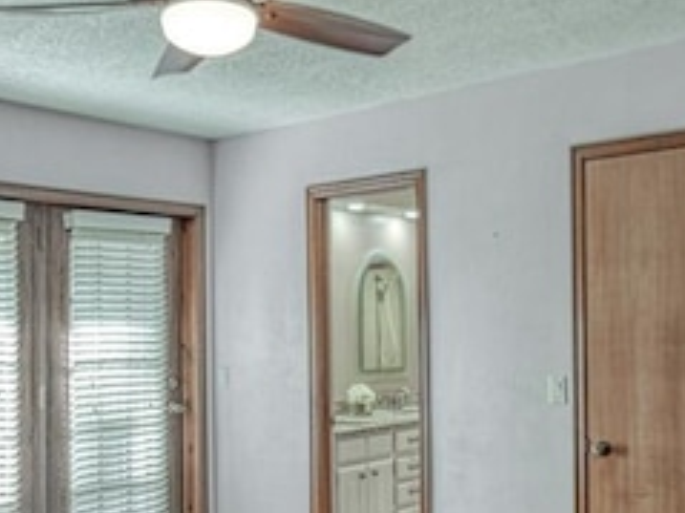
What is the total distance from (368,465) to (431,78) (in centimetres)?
236

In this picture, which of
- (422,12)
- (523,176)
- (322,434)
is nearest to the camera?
(422,12)

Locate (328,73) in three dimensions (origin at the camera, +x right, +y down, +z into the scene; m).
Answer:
(-0.06, -0.77, 4.01)

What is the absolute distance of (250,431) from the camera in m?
5.16

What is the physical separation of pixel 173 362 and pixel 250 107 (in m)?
1.58

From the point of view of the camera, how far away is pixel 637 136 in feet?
12.4

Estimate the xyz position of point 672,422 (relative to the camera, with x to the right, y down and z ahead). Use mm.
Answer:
(1262, 643, 3601)

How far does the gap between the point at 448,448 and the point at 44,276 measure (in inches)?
84.9

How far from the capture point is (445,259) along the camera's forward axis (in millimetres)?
4327

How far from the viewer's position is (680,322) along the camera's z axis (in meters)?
3.60

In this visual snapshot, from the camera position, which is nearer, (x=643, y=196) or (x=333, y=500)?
(x=643, y=196)

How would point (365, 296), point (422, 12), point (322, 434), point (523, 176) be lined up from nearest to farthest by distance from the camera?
point (422, 12)
point (523, 176)
point (322, 434)
point (365, 296)

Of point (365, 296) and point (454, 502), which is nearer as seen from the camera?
point (454, 502)

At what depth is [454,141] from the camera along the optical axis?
4.34 meters

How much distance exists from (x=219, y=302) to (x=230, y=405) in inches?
23.5

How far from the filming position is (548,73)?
406 cm

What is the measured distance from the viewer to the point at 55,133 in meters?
4.66

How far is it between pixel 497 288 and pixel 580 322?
0.43m

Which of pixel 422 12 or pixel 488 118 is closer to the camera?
pixel 422 12

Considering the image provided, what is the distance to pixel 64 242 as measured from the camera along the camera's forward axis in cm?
472

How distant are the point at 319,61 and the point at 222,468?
8.33 ft

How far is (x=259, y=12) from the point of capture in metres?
2.42

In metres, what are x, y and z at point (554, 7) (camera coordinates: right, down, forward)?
(0.72, -0.85, 3.29)
